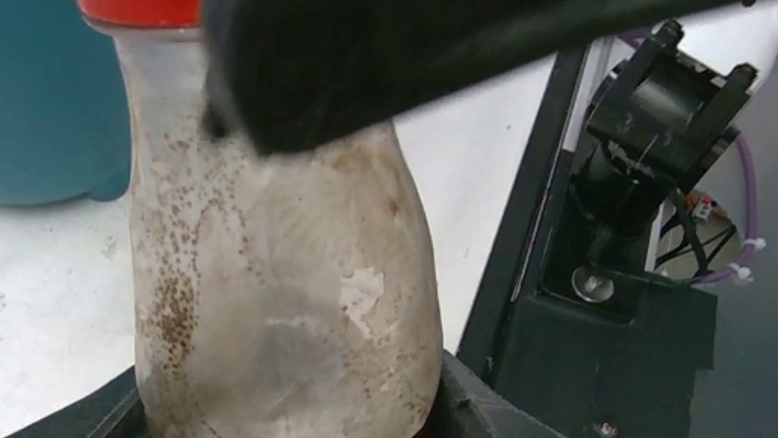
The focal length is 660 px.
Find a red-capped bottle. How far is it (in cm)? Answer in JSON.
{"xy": [283, 308], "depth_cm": 9.0}
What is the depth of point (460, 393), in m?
0.111
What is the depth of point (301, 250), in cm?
8.7
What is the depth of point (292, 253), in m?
0.087
